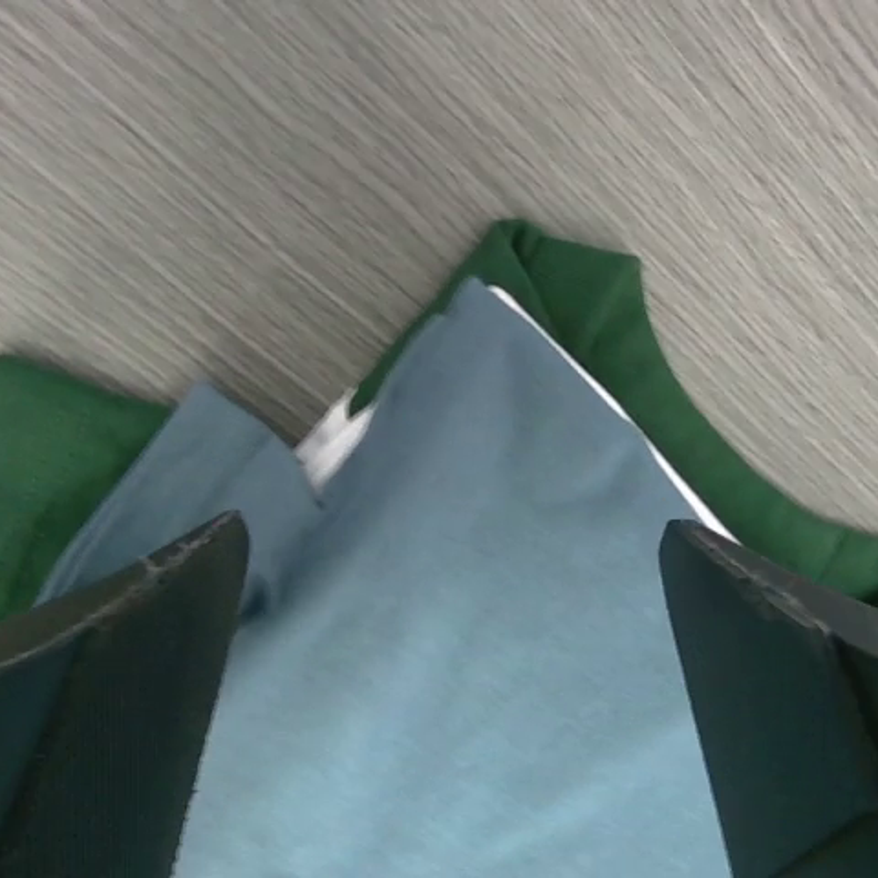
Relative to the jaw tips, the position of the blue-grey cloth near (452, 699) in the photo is lower.
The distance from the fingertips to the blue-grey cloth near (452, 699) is 71mm.
